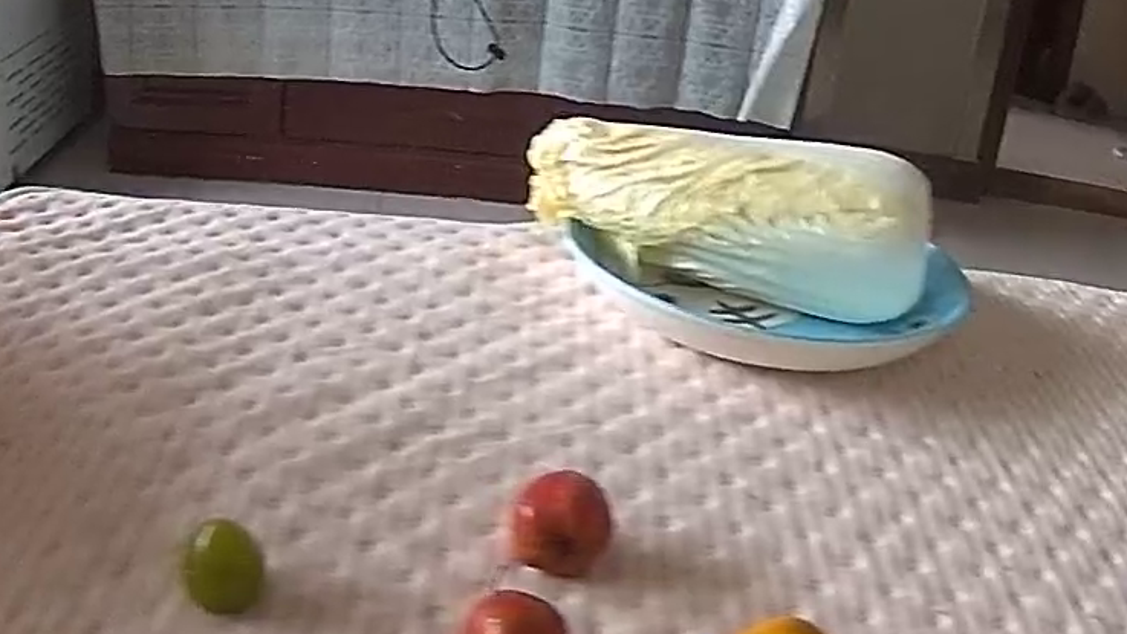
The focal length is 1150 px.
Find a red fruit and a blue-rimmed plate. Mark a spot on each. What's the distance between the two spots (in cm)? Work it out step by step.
Red fruit: at (557, 518), depth ≈ 35.8 cm
Blue-rimmed plate: at (870, 346), depth ≈ 49.3 cm
Offset across the image ≈ 14.7 cm
Depth offset = 49.3 - 35.8 = 13.5 cm
Total distance = sqrt(offset across the image^2 + depth offset^2) = sqrt(14.7^2 + 13.5^2) = 20.0 cm
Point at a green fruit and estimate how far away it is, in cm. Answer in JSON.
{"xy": [216, 566], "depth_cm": 32.4}
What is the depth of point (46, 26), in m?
1.750
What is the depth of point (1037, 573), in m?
0.401
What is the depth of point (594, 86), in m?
1.812
